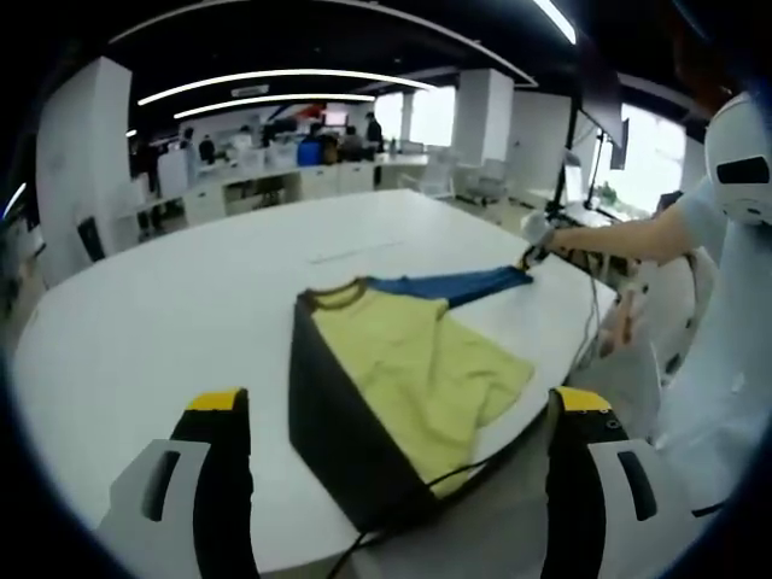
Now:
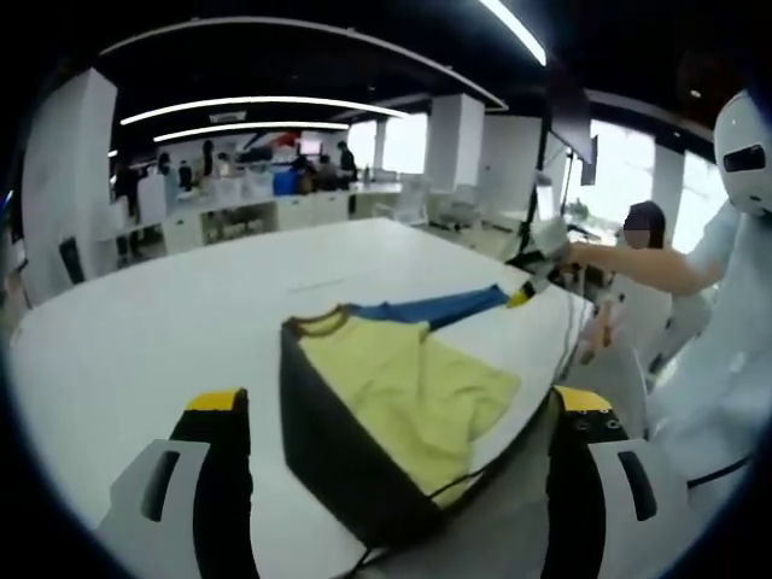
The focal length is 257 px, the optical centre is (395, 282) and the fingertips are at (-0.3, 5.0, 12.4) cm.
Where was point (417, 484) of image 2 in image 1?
[417, 471]
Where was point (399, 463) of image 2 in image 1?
[403, 448]
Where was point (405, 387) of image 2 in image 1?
[417, 367]
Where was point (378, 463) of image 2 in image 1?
[381, 447]
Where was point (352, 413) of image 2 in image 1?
[360, 392]
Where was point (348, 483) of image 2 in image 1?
[349, 465]
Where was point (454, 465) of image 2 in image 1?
[457, 453]
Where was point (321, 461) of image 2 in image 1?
[325, 441]
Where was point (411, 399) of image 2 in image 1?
[422, 381]
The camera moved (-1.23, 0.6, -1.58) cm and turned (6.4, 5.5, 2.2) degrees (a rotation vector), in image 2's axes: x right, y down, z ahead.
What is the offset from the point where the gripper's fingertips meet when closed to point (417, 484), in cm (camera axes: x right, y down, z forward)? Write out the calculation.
In image 1: (417, 471)
Lens distortion: too large to triangulate
Depth by eye ≈ 22.4 cm
Right of the camera ≈ 2.4 cm
Down from the camera ≈ 23.0 cm
Offset = (right, down, depth) - fingertips = (2.4, 23.0, 22.4) - (-0.3, 5.0, 12.4) = (2.7, 18.0, 10.0) cm
Would the fingertips close on that exact spot? no
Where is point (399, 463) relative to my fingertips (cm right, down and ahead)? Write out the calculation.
In image 1: (403, 448)
Lens distortion: too large to triangulate
Depth by eye ≈ 24.9 cm
Right of the camera ≈ 0.5 cm
Down from the camera ≈ 21.6 cm
Offset = (right, down, depth) - fingertips = (0.5, 21.6, 24.9) - (-0.3, 5.0, 12.4) = (0.8, 16.6, 12.5) cm
Would the fingertips close on that exact spot? no
